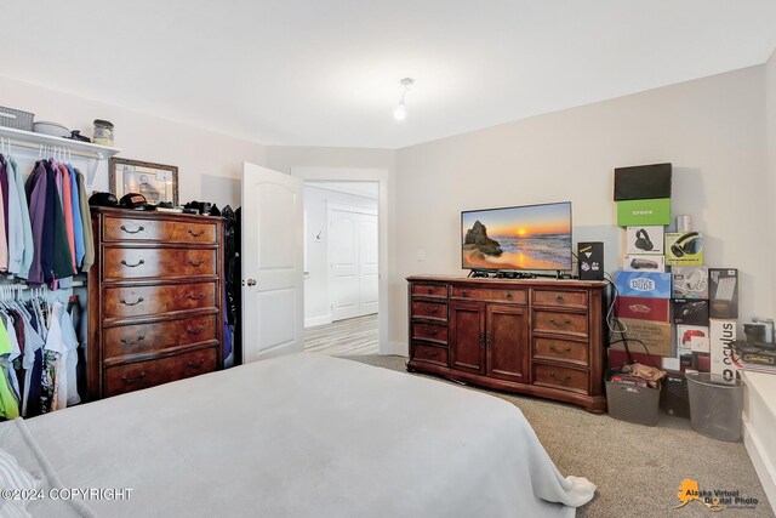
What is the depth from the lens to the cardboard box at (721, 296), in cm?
245.1
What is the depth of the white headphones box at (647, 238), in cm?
268.0
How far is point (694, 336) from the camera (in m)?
2.539
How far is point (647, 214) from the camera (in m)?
2.660
